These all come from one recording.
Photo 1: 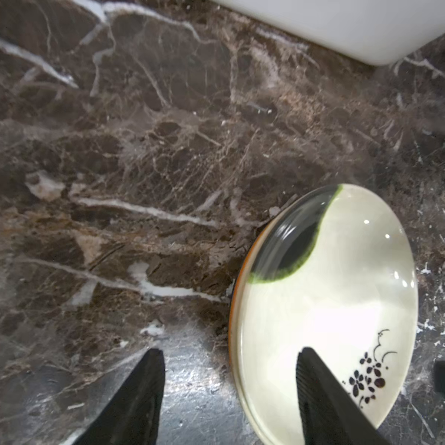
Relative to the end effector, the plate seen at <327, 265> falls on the right.
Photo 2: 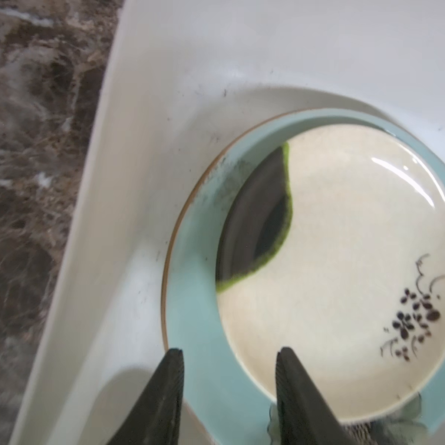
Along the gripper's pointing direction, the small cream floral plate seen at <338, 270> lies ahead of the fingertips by 6.1 cm.
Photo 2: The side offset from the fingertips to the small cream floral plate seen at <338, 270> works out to 6.7 cm right.
